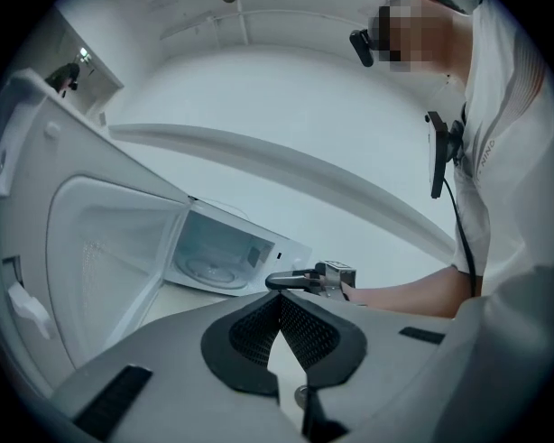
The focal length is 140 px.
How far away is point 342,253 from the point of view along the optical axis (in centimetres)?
77.7

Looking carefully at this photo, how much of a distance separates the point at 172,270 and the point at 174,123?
3.707 ft

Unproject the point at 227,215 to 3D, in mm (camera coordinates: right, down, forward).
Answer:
(-138, -18, 371)

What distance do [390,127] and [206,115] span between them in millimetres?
1350

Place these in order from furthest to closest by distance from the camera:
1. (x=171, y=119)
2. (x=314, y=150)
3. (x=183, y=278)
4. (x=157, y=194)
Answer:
(x=171, y=119) → (x=314, y=150) → (x=183, y=278) → (x=157, y=194)

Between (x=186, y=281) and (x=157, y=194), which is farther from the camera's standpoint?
(x=186, y=281)

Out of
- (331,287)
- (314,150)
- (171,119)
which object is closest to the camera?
(331,287)

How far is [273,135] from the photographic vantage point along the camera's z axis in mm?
717

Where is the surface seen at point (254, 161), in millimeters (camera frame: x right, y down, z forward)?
(-150, -409, 873)

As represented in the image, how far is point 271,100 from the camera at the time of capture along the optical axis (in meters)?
0.76

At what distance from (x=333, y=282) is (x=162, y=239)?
1.211 ft

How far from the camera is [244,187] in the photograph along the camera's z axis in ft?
2.79

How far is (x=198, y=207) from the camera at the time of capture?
334mm

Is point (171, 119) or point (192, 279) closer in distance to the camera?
point (192, 279)

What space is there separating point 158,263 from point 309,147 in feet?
2.69

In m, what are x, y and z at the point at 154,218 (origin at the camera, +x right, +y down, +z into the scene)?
(-0.193, -0.005, 0.173)

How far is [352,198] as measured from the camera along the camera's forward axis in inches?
32.30

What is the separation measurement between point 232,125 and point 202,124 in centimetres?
23.3

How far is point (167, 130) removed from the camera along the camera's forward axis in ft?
2.88

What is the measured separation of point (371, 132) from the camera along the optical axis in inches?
28.21

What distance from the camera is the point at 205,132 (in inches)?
31.54

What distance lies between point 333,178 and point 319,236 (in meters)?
0.38

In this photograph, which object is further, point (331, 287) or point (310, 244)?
point (310, 244)
